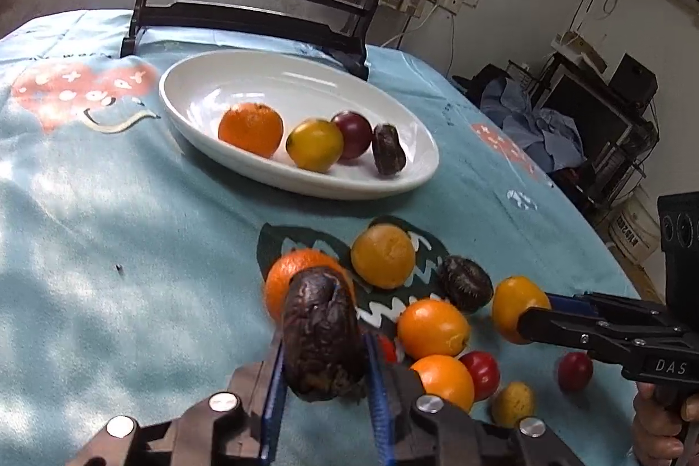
**Which side edge of the image is the dark wrinkled fruit at pixel x=323, y=341 not nearer to than the red tomato at pixel x=481, y=366, right or left?**
right

**If I tell a helper to swap the dark wrinkled fruit at pixel x=323, y=341 with the red tomato at pixel x=481, y=366, in which direction would they carry the dark wrinkled fruit at pixel x=323, y=341 across the image, left or right?**
right

**Suppose a depth-based mist overlay is applied to the picture. Which of the dark wrinkled fruit at pixel x=323, y=341 or the red tomato at pixel x=481, y=366 would be hidden more by the mist?**
the red tomato

